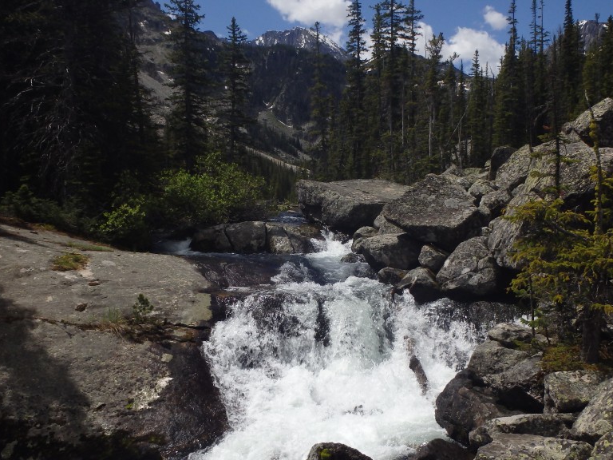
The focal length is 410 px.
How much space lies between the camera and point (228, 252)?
22.3 meters

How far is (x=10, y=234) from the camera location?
47.5 ft

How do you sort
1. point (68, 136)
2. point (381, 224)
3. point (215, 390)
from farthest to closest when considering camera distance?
1. point (381, 224)
2. point (68, 136)
3. point (215, 390)

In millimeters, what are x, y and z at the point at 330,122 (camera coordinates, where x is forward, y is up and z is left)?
(56764, 14798, -3278)

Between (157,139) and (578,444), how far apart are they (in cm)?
2769

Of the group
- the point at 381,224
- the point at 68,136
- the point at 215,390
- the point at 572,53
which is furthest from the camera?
the point at 572,53

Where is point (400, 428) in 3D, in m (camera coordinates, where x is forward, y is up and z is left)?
(10.62, -5.13, -2.43)

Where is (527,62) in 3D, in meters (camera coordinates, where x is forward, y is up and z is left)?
(50.89, 20.85, -27.54)

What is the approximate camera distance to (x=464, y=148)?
4768 centimetres

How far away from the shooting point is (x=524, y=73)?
4863 centimetres

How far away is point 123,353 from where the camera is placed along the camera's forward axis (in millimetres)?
10893

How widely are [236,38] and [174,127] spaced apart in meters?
13.5

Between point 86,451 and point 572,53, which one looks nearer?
point 86,451

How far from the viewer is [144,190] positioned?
22.6 m

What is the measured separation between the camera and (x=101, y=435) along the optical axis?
9.10 m

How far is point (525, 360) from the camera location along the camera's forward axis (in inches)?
417

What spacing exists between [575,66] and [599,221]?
59.2 m

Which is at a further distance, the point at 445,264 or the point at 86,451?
the point at 445,264

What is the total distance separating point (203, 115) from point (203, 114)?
19cm

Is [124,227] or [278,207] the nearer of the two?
[124,227]

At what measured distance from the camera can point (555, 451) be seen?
7199 millimetres

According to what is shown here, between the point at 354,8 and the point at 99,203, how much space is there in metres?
40.2

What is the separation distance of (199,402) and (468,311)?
982 centimetres
